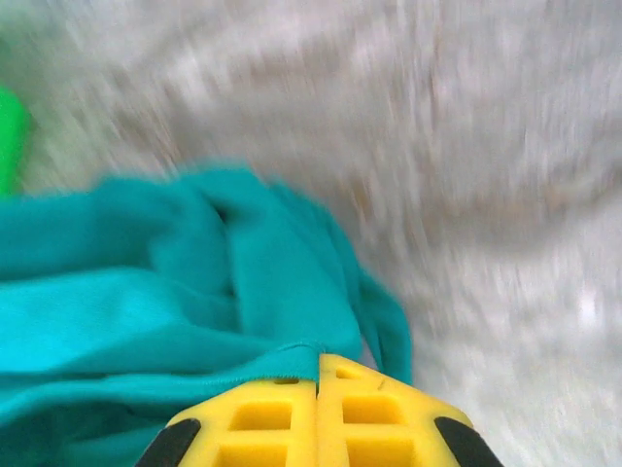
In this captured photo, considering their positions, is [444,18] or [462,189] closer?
[462,189]

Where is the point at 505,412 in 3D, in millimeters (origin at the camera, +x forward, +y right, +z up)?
(208, 107, -99)

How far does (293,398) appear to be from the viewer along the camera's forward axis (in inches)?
2.80

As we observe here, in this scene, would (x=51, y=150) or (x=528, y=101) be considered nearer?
(x=528, y=101)

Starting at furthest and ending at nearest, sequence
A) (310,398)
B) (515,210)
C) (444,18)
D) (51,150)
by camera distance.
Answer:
1. (51,150)
2. (444,18)
3. (515,210)
4. (310,398)

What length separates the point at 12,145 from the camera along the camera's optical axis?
1.508ft

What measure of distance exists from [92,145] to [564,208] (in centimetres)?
43.9

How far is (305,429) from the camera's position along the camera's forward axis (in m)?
0.061

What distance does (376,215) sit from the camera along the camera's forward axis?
263 mm

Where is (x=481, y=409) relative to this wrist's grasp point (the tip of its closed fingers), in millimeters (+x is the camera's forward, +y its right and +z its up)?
(120, 95, -64)

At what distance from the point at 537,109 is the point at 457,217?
8.3 centimetres

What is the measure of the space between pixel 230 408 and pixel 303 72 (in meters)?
0.296

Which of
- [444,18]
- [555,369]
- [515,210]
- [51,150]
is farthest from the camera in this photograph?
[51,150]

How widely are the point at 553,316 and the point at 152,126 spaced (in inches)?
14.65

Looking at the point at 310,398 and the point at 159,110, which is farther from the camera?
the point at 159,110

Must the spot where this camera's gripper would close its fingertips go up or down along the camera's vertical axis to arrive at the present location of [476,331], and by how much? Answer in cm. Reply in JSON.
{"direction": "down", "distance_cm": 2.2}

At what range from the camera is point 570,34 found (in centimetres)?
23.5

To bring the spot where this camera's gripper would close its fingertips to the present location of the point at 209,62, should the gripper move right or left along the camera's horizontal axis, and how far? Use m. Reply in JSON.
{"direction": "left", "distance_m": 0.100}

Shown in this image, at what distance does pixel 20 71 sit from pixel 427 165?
566 millimetres

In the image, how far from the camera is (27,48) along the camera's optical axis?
51.8cm

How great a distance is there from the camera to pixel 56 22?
0.500 metres

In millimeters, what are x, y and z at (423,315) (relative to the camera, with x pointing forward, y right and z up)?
(237, 69, -51)

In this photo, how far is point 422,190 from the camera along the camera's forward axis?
0.253 m

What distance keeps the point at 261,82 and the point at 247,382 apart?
302mm

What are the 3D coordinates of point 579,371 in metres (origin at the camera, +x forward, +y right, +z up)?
(0.199, 0.141, -0.072)

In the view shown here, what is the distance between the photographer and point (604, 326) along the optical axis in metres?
0.198

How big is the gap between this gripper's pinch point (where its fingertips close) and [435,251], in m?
0.169
